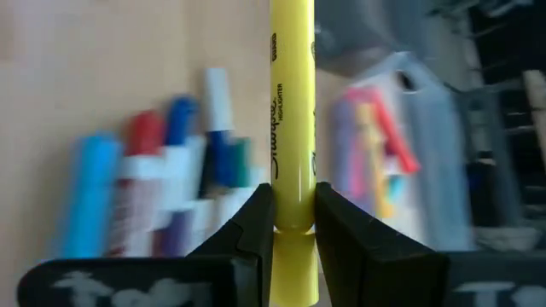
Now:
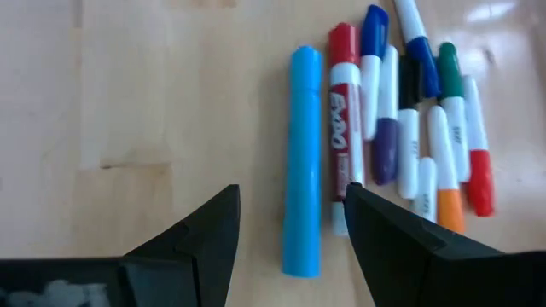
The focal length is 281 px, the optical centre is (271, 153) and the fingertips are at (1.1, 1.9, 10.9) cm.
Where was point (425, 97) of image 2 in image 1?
[213, 188]
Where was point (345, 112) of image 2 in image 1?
[131, 208]
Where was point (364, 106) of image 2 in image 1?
[156, 198]
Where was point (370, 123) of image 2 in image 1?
[162, 214]
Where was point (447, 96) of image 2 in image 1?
[234, 187]
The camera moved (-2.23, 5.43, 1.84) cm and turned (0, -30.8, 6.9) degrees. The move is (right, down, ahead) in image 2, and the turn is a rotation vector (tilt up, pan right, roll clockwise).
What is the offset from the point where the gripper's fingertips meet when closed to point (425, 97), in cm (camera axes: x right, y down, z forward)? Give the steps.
Same point in image 1: (213, 188)
Lens distortion: small
With the camera's turn undone = (213, 188) rotated by (0, 30.8, -6.9) degrees = (373, 187)
Shift in y = 187 - 97 = 90 px
Pixels from centre = 187 - 153 = 34 px
Depth = (focal length * move down - pixels from centre * move ahead) / shift = (281 * 5.43 - 34 * 1.84) / 90 = (1525.83 - 62.56) / 90 = 1463.27 / 90 = 16.3 cm
Right of the camera = (x - centre x) * depth / focal length = (425 - 271) * 16.3 / 281 = 8.9 cm
Down from the camera = (y - centre y) * depth / focal length = (97 - 153) * 16.3 / 281 = -3.2 cm
Offset = (right, down, depth) - fingertips = (8.9, -3.2, 16.3) - (1.1, 1.9, 10.9) = (7.8, -5.1, 5.4) cm
Would closing now pinch that exact spot? no
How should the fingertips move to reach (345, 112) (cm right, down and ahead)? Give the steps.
Same point in image 1: (131, 208)
Lens distortion: small
With the camera's turn undone = (131, 208) rotated by (0, 30.8, -6.9) degrees = (299, 209)
Shift in y = 209 - 112 = 97 px
Pixels from centre = 209 - 153 = 56 px
Depth = (focal length * move down - pixels from centre * move ahead) / shift = (281 * 5.43 - 56 * 1.84) / 97 = (1525.83 - 103.04) / 97 = 1422.79 / 97 = 14.7 cm
Right of the camera = (x - centre x) * depth / focal length = (345 - 271) * 14.7 / 281 = 3.9 cm
Down from the camera = (y - centre y) * depth / focal length = (112 - 153) * 14.7 / 281 = -2.1 cm
Offset = (right, down, depth) - fingertips = (3.9, -2.1, 14.7) - (1.1, 1.9, 10.9) = (2.8, -4.0, 3.8) cm
Would closing now pinch that exact spot? no
